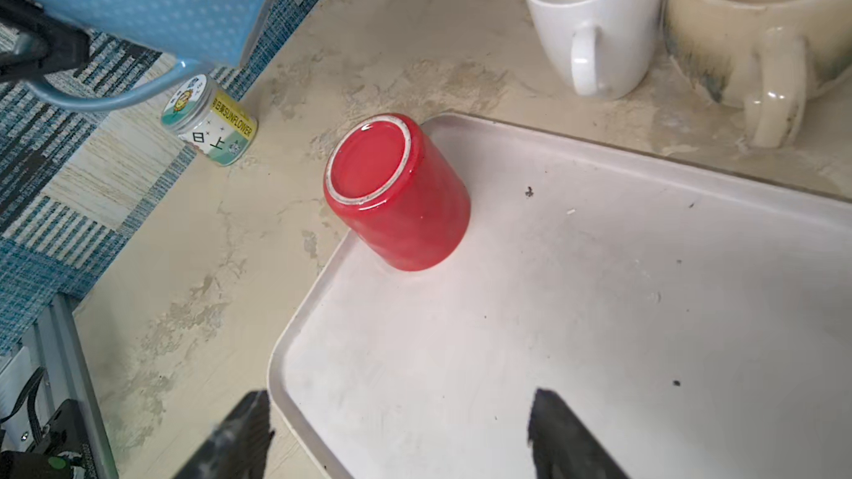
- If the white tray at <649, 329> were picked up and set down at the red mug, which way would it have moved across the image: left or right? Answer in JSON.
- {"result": "left"}
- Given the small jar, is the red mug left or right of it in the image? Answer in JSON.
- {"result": "right"}
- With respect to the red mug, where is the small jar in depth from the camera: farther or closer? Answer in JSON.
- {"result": "farther"}
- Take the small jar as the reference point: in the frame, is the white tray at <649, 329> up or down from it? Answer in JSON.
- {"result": "down"}
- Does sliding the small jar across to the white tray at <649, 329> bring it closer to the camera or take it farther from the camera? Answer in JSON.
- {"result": "closer"}
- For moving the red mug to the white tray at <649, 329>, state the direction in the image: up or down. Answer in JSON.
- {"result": "down"}
